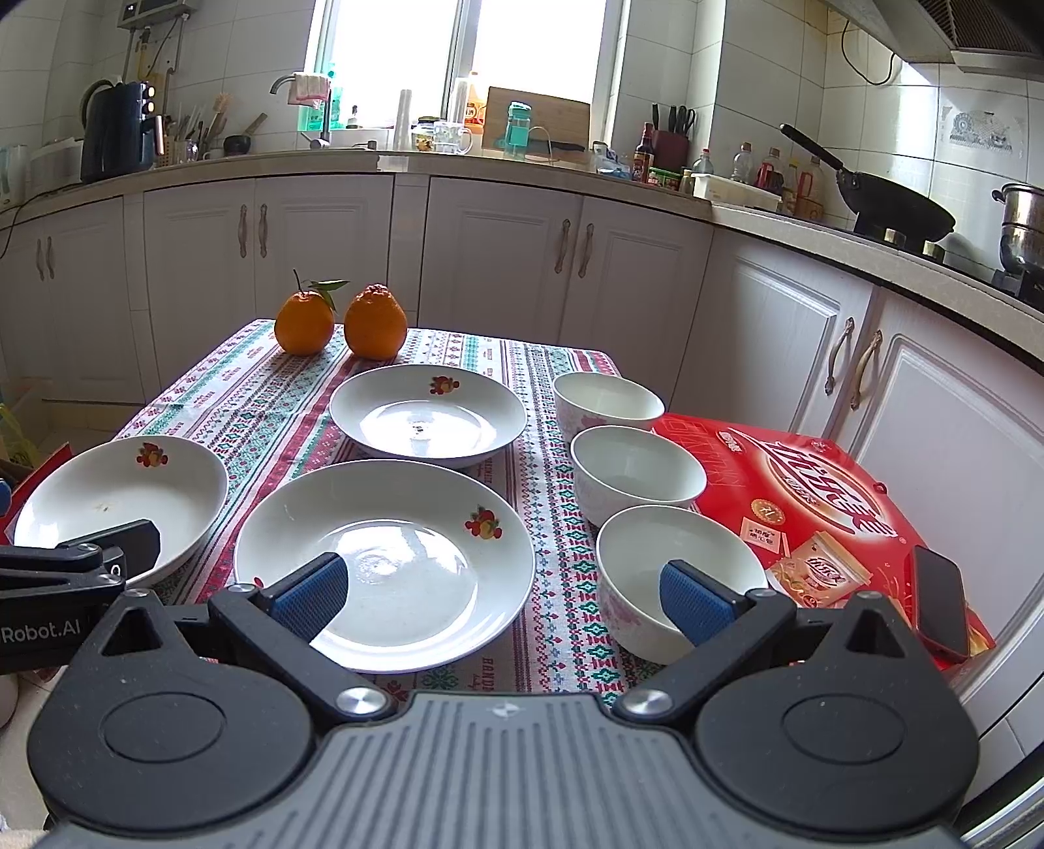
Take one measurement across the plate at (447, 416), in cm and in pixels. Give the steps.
Actual size ≈ 18.3 cm
Edges: (330, 399), (524, 428)
Apparent size = √((524 − 330)² + (428 − 399)²) = 196 px
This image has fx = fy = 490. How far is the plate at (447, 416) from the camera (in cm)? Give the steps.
Distance from the camera = focal length × actual size ÷ apparent size = 490 × 18.3 ÷ 196 = 45.8 cm
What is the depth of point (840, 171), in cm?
74.4
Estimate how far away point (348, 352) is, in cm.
61.4
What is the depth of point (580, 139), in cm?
138.4
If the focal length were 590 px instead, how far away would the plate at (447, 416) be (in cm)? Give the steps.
Distance from the camera = focal length × actual size ÷ apparent size = 590 × 18.3 ÷ 196 = 55.1 cm
